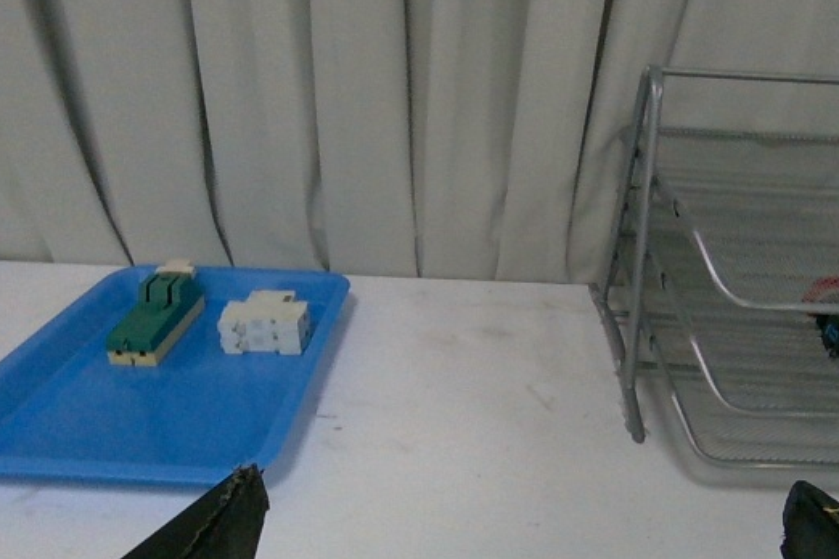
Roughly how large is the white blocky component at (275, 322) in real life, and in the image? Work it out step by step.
Real size ≈ 8.1 cm
Opposite edges: (219, 322), (309, 322)
Size in pixels = 309 - 219 = 90 px
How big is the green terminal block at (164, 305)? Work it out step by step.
Real size ≈ 11.6 cm
Opposite edges: (117, 363), (194, 270)
Size in pixels = √((194 - 117)² + (363 - 270)²) = 121 px
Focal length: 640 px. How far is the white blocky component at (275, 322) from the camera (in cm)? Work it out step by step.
Distance = focal length × real size / size in pixels = 640 × 8.1 / 90 = 57.6 cm
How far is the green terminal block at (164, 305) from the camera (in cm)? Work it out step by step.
Distance = focal length × real size / size in pixels = 640 × 11.6 / 121 = 61.4 cm
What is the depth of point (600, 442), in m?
0.523
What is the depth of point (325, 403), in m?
0.556
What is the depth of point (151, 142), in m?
0.668
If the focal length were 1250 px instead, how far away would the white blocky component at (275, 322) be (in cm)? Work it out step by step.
Distance = focal length × real size / size in pixels = 1250 × 8.1 / 90 = 112.5 cm
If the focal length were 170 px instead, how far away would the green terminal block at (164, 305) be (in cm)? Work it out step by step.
Distance = focal length × real size / size in pixels = 170 × 11.6 / 121 = 16.3 cm
